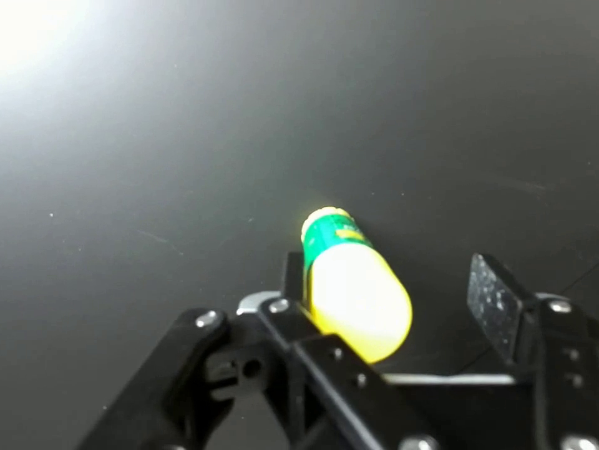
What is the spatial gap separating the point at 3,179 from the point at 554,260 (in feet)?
0.97

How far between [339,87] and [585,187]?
0.14 meters

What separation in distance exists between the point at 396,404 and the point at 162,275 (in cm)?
19.4

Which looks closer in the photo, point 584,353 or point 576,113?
point 584,353

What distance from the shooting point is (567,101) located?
0.766ft

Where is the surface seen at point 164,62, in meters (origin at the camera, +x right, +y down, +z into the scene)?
(-0.066, -0.080, 0.227)

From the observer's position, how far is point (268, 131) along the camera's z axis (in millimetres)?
234

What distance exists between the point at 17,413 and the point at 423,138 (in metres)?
0.27

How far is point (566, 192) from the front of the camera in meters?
0.24

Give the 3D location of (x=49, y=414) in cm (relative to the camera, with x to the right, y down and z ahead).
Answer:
(-14.3, 10.9, 26.5)

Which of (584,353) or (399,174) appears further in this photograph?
(399,174)

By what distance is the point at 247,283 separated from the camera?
251 mm

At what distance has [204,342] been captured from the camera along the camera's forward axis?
106 mm

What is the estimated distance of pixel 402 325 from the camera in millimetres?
143

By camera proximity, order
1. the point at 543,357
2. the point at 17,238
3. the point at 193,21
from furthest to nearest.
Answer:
the point at 17,238 > the point at 193,21 > the point at 543,357

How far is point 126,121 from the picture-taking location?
0.762 feet

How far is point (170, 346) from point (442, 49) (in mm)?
196

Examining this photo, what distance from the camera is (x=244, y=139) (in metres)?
0.23

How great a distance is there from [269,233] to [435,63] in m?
0.12

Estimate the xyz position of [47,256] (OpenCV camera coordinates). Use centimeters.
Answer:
(-13.4, 1.7, 24.6)

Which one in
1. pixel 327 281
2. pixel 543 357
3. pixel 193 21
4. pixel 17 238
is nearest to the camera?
pixel 543 357

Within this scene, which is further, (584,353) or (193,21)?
(193,21)

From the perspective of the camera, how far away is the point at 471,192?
0.794 feet
